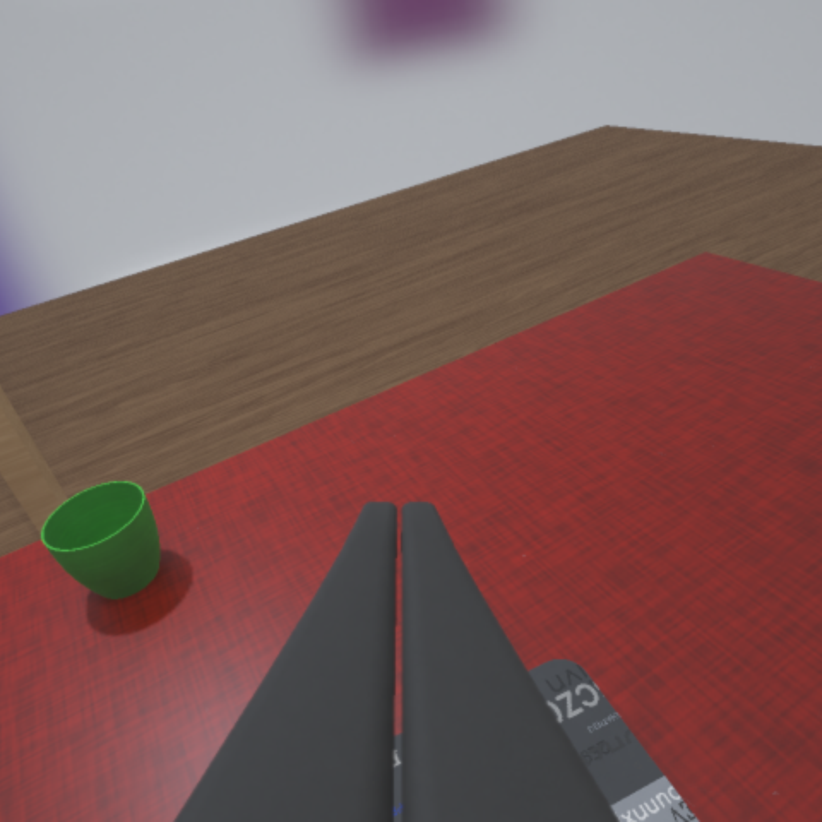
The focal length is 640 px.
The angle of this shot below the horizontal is 33 degrees.
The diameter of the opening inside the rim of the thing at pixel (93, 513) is 7.6 cm.
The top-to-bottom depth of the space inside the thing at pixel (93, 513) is 6.7 cm.
